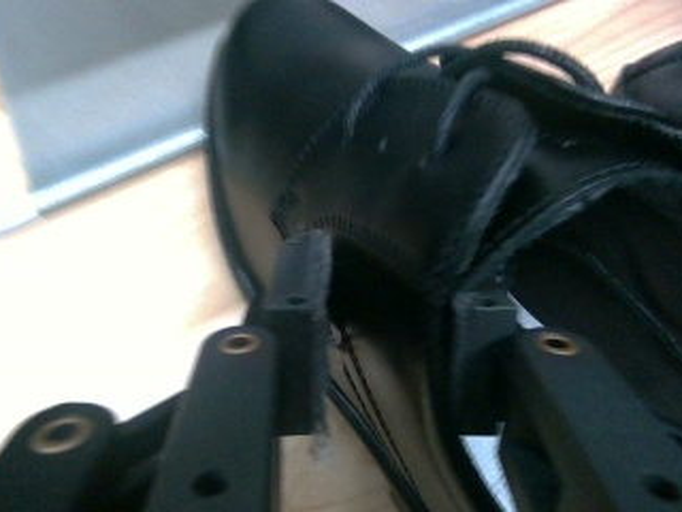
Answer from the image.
Q: Which is at less depth: the spot at pixel [207, 244] or the spot at pixel [510, 397]?
A: spot at pixel [510, 397]
Q: Distance from the spot at pixel [510, 397] to the spot at pixel [207, 244], in centimeters? Round it. Just the number.
A: 14
Q: Tell me the distance from the camera to the spot at pixel [499, 327]. (Unit: centimeters) Round it. Just the number.
A: 8
